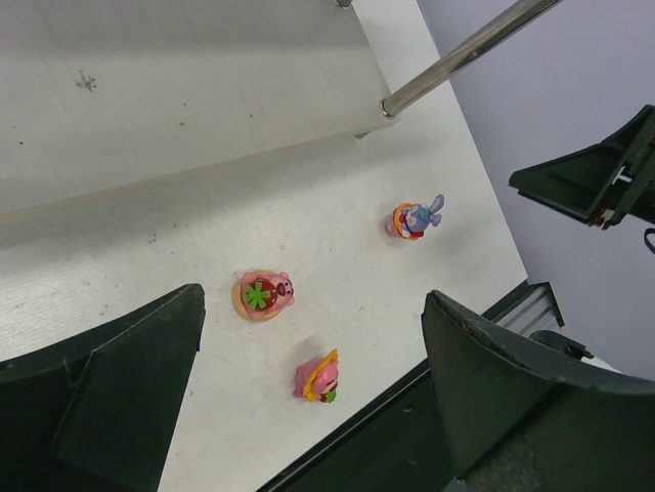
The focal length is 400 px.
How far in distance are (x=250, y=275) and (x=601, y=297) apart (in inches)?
26.46

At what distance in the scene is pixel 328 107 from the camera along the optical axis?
0.47 metres

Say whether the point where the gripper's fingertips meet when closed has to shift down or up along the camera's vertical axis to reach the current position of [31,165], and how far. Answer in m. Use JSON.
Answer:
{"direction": "up", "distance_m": 0.078}

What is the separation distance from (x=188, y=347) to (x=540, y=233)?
79.7 cm

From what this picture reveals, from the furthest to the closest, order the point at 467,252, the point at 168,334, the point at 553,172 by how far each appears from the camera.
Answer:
the point at 467,252 > the point at 553,172 > the point at 168,334

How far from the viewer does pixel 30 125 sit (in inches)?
11.47

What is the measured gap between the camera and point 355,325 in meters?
0.51

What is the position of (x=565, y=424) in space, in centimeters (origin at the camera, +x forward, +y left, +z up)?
(6.1, -3.7, -2.7)

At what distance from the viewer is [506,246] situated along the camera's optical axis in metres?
0.75

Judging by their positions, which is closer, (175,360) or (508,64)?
(175,360)

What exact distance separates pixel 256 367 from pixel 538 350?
0.36 m

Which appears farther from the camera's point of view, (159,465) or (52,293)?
(52,293)

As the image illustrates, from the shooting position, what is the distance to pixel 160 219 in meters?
0.39

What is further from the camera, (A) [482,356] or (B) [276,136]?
(B) [276,136]

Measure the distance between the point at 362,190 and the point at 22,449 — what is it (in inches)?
20.77

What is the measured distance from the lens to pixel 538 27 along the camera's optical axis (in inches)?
26.84

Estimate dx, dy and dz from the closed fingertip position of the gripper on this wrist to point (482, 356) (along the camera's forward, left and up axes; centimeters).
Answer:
(-5.7, -4.1, -0.7)

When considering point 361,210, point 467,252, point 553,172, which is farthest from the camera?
point 467,252

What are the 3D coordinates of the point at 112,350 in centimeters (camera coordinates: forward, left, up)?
(8.7, 4.7, -2.2)

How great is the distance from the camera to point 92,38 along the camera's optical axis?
1.088 ft

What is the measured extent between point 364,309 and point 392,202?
17.3 centimetres

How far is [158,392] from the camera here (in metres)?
0.11

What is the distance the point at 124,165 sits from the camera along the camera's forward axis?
324 millimetres

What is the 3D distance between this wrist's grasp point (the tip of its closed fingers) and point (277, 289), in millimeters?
268

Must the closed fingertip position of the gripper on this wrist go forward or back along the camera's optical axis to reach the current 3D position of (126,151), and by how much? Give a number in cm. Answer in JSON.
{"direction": "forward", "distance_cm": 17.8}

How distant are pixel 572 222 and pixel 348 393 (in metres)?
0.55

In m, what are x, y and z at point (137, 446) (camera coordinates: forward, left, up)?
(0.099, 0.047, -0.049)
